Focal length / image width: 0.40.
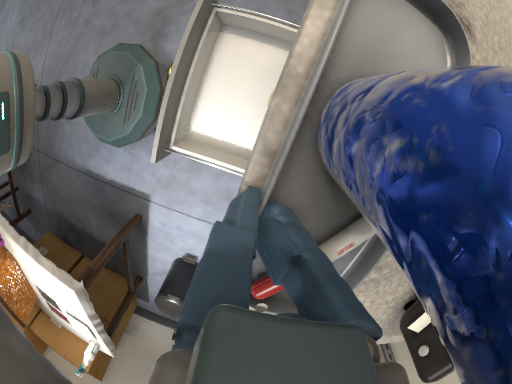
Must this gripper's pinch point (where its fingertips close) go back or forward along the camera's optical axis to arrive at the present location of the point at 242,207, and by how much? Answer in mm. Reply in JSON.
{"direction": "back", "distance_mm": 36}

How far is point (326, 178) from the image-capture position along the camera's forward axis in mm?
137

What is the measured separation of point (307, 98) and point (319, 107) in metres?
0.03

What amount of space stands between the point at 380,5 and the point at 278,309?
266 mm

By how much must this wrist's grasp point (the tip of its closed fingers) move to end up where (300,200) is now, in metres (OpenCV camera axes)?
(0.033, -0.005, -0.006)

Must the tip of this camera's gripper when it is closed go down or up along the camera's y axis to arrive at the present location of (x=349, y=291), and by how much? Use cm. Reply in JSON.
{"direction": "down", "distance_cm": 3.5}

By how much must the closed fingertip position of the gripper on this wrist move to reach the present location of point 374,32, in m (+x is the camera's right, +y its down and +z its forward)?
(0.080, -0.118, -0.059)

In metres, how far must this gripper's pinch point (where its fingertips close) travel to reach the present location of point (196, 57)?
0.64

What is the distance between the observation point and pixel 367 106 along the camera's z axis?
63 millimetres

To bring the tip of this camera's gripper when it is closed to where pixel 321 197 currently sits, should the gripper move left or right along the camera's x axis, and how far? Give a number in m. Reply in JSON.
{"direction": "right", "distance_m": 0.048}

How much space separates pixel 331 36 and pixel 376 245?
15.6 cm

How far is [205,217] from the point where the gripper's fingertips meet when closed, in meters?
1.08

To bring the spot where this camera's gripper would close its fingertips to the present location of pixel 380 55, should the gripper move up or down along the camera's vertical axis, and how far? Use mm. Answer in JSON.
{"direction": "up", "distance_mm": 102}

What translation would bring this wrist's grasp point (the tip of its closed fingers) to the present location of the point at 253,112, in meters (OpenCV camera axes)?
(-0.009, -0.320, 0.609)

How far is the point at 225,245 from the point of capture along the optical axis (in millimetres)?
80

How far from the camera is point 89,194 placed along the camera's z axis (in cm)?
116.5

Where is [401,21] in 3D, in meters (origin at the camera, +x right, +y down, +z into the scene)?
(0.104, -0.122, 0.084)

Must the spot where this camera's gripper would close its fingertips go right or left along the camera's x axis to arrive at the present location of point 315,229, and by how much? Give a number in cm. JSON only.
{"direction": "right", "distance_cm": 4.7}

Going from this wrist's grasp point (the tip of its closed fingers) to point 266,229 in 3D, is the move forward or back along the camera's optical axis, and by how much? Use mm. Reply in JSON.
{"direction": "back", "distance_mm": 28}

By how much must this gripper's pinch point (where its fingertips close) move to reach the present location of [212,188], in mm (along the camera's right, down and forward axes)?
(-236, -30, 953)
